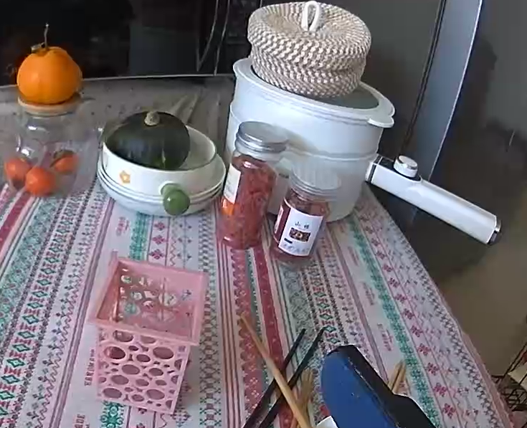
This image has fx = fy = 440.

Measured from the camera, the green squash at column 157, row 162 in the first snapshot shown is 541 millimetres away.
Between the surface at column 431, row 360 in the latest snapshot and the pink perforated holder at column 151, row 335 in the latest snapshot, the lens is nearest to the pink perforated holder at column 151, row 335 in the latest snapshot.
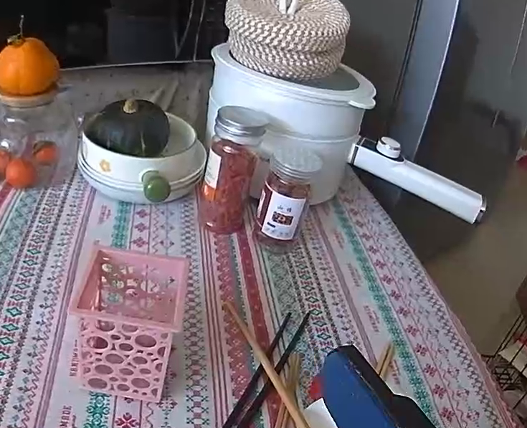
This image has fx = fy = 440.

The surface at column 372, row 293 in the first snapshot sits 553 millimetres from the camera.
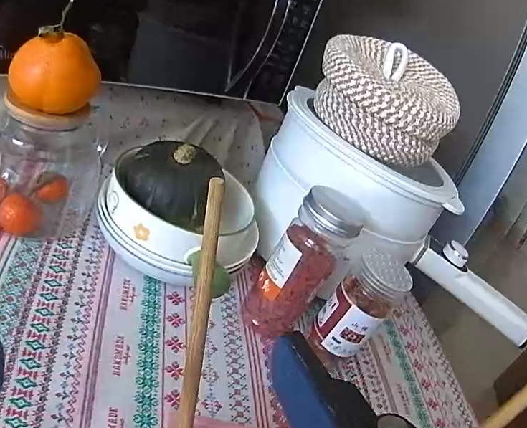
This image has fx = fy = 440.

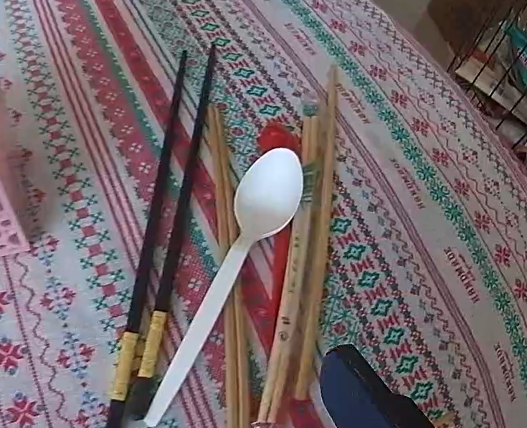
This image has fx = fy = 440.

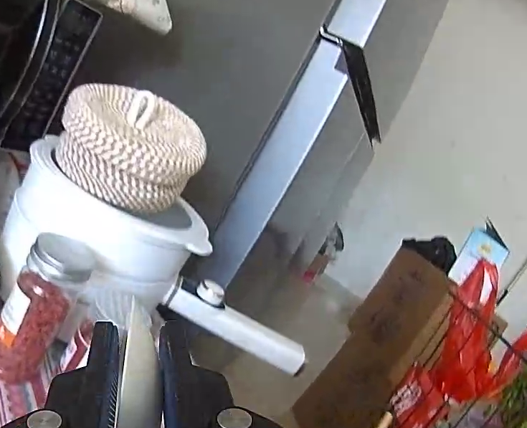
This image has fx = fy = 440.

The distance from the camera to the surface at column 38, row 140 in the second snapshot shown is 535 millimetres.
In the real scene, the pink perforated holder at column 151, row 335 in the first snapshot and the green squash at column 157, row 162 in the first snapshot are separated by 303 millimetres, point to point.
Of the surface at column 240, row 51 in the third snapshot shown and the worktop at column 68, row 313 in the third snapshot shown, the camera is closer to the worktop at column 68, row 313 in the third snapshot shown.
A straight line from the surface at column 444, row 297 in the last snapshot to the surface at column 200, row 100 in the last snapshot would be 782 millimetres long.
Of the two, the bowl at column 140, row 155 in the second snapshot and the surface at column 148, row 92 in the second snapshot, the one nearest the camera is the bowl at column 140, row 155 in the second snapshot.
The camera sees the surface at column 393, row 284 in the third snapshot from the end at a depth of 390 millimetres.
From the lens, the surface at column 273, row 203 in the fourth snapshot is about 245 millimetres away.
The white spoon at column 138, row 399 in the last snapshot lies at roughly 105 millimetres from the camera.
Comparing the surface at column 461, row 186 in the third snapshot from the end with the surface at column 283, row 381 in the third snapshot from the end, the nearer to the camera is the surface at column 283, row 381 in the third snapshot from the end.
